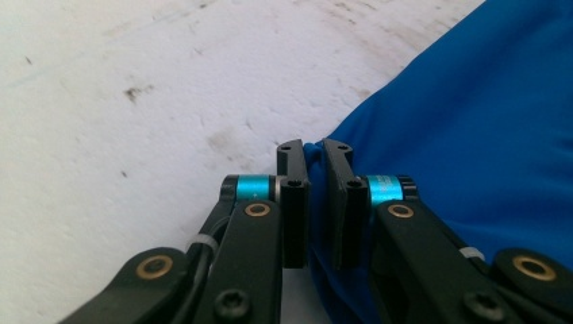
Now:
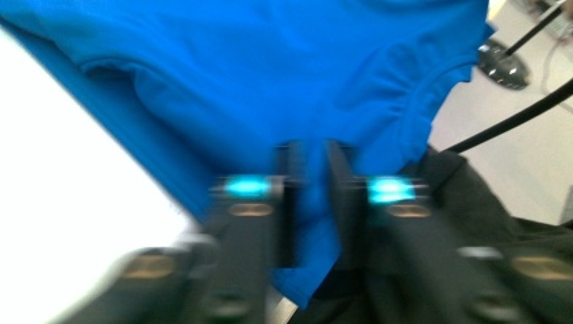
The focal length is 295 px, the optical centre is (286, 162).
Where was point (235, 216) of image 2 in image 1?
on the gripper
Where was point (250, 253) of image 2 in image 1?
on the gripper
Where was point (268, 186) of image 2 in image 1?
moved
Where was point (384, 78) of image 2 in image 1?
out of view
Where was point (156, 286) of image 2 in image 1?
on the gripper
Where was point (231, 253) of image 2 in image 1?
on the gripper
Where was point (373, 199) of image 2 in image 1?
moved
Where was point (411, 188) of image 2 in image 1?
on the gripper
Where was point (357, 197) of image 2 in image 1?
on the gripper
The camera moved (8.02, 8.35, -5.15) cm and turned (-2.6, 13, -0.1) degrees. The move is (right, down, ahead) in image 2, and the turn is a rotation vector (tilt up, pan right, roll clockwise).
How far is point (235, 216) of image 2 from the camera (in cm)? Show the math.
Match in image 1: it moves with the camera, so can't triangulate
Depth by eye: about 6.9 cm
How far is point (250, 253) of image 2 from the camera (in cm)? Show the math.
Match in image 1: it moves with the camera, so can't triangulate
Depth by eye: about 5.8 cm
